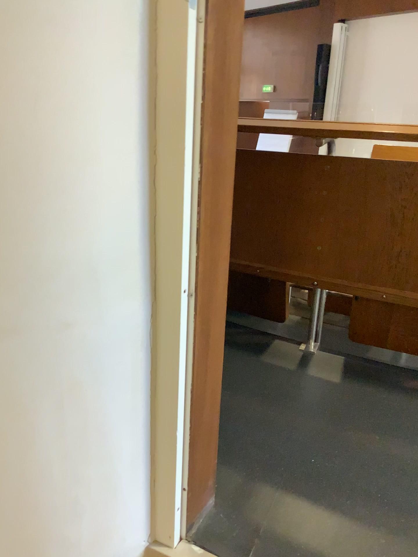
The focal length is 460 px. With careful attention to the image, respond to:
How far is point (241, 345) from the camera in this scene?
1.69m

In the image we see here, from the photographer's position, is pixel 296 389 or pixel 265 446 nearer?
pixel 265 446

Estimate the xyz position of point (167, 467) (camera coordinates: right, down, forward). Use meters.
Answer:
(-0.07, 0.35, 0.83)

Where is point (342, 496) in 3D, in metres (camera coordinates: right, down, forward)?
(0.29, 0.49, 1.02)

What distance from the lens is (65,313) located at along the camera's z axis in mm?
652

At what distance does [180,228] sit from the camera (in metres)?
0.69

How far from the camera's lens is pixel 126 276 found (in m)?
0.69

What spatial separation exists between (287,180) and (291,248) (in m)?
0.24

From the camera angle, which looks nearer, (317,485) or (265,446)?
(317,485)

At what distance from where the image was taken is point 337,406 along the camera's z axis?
1341 millimetres

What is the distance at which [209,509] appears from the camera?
96cm

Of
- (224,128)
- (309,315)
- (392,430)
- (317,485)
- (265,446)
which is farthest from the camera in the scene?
(309,315)

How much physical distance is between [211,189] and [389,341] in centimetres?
121

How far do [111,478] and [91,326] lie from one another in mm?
293

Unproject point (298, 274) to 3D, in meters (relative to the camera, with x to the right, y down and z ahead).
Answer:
(0.32, 0.01, 1.63)

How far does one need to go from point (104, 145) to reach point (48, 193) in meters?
0.10

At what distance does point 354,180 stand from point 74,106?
106cm

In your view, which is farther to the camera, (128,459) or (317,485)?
(317,485)

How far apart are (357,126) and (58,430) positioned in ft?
3.67

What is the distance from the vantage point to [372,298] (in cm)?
155

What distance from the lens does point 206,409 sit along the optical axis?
0.87 m

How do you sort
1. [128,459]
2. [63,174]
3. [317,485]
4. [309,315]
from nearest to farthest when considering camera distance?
[63,174], [128,459], [317,485], [309,315]

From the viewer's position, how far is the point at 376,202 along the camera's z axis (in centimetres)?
142
